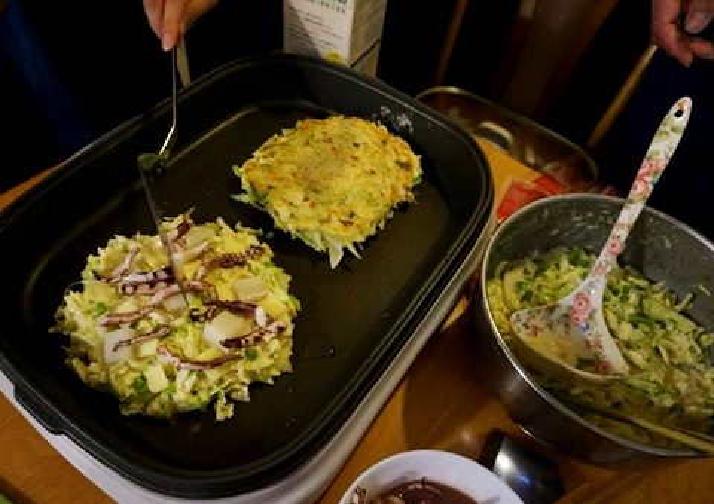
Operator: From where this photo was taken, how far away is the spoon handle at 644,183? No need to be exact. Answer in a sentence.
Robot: Relative to the camera, the spoon handle at 644,183 sits at a depth of 56 cm.
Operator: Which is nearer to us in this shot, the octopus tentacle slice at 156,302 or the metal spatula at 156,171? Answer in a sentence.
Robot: Checking the octopus tentacle slice at 156,302 against the metal spatula at 156,171, the one with less depth is the octopus tentacle slice.
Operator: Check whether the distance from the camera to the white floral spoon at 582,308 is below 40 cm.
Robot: no
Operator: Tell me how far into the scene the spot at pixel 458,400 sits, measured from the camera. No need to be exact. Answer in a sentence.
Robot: From the lens, the spot at pixel 458,400 is about 59 cm away.
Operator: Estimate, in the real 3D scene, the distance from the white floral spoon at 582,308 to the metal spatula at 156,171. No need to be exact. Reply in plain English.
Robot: Straight-line distance, the white floral spoon at 582,308 to the metal spatula at 156,171: 36 cm.
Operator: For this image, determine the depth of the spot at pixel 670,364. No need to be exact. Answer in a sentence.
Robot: In camera coordinates, the spot at pixel 670,364 has a depth of 58 cm.
